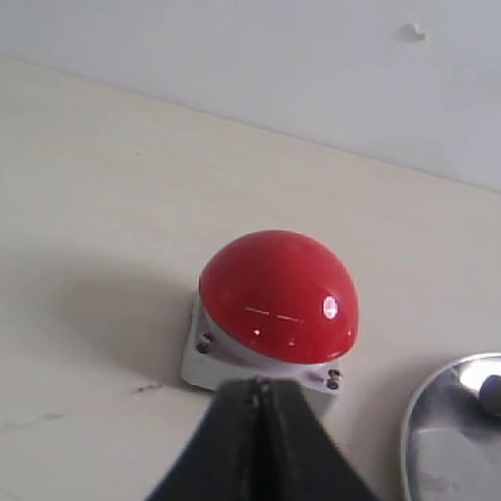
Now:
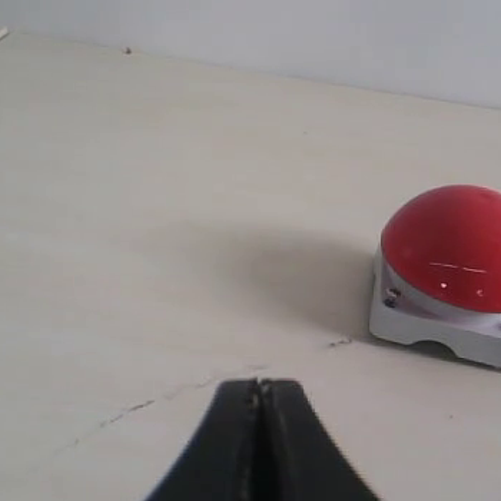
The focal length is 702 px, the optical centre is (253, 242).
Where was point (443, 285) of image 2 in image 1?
[256, 332]
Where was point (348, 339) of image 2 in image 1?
[157, 384]
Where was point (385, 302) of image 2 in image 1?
[198, 348]
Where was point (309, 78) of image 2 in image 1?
[148, 95]
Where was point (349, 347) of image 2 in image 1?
[158, 392]
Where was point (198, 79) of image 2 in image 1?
[26, 83]
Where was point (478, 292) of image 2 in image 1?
[290, 341]
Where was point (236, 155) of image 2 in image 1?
[60, 172]
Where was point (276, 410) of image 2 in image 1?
on the gripper
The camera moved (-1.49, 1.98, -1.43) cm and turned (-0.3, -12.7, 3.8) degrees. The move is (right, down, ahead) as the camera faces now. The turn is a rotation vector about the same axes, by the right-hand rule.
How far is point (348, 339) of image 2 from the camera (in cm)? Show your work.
In image 1: (157, 384)
Lens distortion: small
With the camera's turn undone = (157, 384) rotated by (0.3, 12.7, -3.8) degrees = (323, 380)
Parallax in y = 380 - 339 = 41 px
Pixels from centre = 380 - 242 = 138 px
Depth = (focal length × move down - pixels from centre × move ahead) / parallax = (702 × 1.98 - 138 × (-1.43)) / 41 = (1389.96 - (-197.34)) / 41 = 1587.3 / 41 = 38.7 cm
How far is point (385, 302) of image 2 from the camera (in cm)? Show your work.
In image 1: (198, 348)
Lens distortion: small
With the camera's turn undone = (198, 348) rotated by (0.3, 12.7, -3.8) degrees = (361, 343)
Parallax in y = 343 - 302 = 41 px
Pixels from centre = 343 - 242 = 101 px
Depth = (focal length × move down - pixels from centre × move ahead) / parallax = (702 × 1.98 - 101 × (-1.43)) / 41 = (1389.96 - (-144.43)) / 41 = 1534.39 / 41 = 37.4 cm
